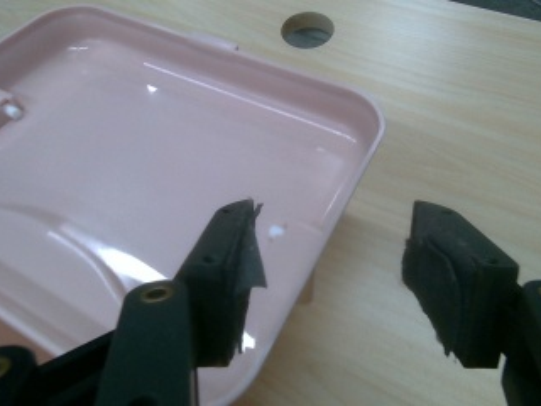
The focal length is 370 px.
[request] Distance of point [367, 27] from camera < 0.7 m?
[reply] yes
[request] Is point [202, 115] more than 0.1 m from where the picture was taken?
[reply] yes
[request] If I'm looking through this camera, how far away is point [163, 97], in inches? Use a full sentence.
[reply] The z-distance from the camera to point [163, 97] is 10.3 in.
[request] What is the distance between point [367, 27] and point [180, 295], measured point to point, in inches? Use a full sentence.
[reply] Point [367, 27] and point [180, 295] are 13.3 in apart.
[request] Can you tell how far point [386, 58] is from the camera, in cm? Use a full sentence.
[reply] Seen from the camera, point [386, 58] lies at a depth of 31.4 cm.
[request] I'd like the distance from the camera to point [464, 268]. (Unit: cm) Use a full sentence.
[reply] Measured from the camera, point [464, 268] is 7.0 cm away.
